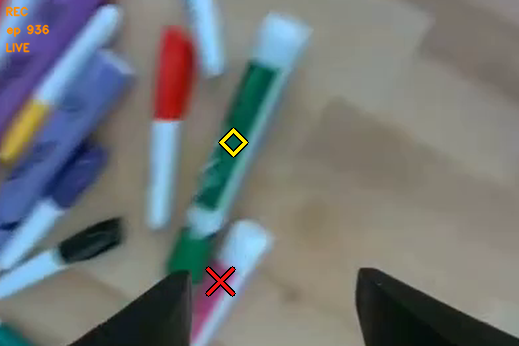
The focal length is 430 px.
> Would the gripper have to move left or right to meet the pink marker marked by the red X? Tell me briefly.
Should be left.
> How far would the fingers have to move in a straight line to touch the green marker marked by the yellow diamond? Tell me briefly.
8.7 centimetres in a straight line.
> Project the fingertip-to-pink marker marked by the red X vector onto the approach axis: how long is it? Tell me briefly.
8.5 centimetres more.
